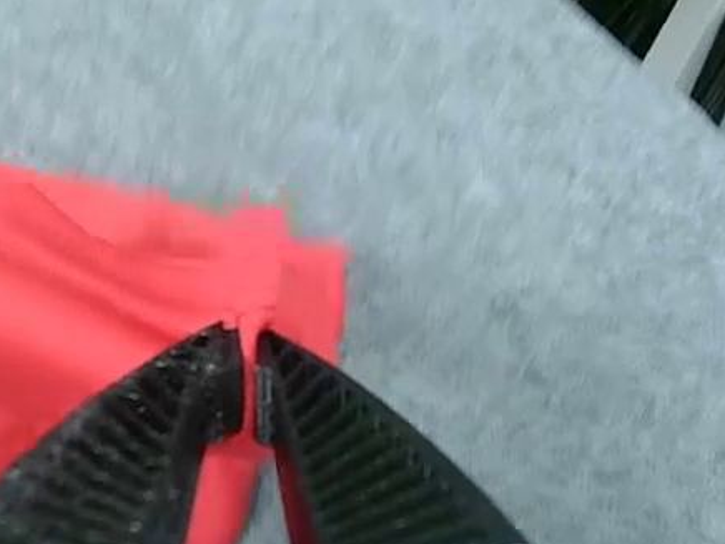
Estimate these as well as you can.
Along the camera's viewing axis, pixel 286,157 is 31.0 centimeters out.
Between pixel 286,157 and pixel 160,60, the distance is 6.4 centimeters.
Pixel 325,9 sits 32.0 centimeters from the camera.
